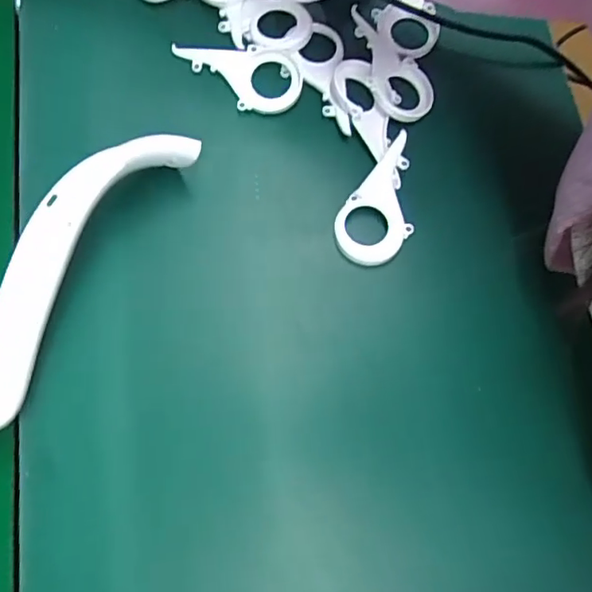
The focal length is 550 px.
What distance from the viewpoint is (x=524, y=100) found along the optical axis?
0.399 metres

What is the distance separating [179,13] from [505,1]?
224 millimetres

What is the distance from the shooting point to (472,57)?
409 mm

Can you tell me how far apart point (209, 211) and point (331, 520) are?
273 mm

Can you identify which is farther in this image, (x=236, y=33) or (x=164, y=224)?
(x=236, y=33)

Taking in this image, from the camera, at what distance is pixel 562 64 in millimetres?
407

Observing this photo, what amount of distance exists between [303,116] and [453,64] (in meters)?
0.122

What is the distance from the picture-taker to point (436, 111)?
0.384 meters

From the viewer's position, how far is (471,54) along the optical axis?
0.409 meters

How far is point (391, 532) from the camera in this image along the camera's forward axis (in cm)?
46.3

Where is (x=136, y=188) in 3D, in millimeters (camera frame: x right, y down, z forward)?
(-101, -68, 349)

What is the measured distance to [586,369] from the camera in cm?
38.6

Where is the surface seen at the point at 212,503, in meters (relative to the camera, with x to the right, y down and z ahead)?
(-0.065, 0.161, 0.428)

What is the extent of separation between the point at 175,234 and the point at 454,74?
233 millimetres

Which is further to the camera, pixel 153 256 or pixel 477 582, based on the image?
pixel 477 582

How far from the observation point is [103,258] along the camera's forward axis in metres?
0.346

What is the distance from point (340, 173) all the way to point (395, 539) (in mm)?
306

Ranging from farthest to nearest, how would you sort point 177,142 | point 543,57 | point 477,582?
point 477,582
point 543,57
point 177,142

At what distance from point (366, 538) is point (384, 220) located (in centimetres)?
27.2

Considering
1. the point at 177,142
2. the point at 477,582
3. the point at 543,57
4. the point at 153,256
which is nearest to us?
the point at 177,142

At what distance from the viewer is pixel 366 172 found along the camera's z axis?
0.372 metres

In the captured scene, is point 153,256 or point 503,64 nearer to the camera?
point 153,256

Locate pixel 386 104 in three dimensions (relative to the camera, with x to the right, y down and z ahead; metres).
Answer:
(0.062, -0.132, 0.379)
